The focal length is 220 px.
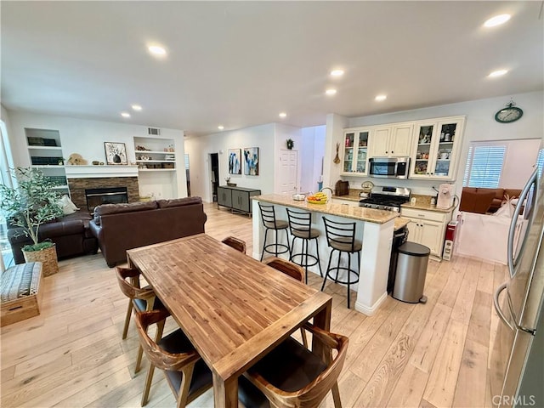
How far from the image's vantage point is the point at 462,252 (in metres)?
3.84

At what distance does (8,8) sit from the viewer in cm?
156

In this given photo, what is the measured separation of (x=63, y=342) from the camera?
1950 mm

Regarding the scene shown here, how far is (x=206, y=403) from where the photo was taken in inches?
58.6

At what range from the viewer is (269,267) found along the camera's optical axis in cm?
177

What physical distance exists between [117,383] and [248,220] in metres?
4.66

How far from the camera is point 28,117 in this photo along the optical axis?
4938 mm

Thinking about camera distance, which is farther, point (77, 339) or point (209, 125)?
point (209, 125)

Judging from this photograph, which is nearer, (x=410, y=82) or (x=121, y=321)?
(x=121, y=321)

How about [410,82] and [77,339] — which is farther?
[410,82]

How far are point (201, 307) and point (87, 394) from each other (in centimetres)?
118

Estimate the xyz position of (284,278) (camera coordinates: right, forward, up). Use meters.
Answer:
(0.09, 1.58, -0.54)

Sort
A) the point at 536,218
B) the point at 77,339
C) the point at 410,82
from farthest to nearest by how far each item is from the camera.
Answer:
the point at 410,82
the point at 77,339
the point at 536,218

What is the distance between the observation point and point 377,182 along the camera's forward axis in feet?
15.5

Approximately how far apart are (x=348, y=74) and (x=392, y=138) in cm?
212

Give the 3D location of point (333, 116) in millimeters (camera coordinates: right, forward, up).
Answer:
(1315, 4609, 1877)

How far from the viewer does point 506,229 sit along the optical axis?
3.49 meters

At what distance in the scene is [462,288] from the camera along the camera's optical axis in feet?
9.29

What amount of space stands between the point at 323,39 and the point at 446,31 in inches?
38.4

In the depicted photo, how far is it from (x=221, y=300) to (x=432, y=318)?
231cm

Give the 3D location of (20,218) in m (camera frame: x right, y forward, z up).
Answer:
(-3.53, 3.03, -0.21)

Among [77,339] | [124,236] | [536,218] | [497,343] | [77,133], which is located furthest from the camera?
[77,133]

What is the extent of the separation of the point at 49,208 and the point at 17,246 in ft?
2.68
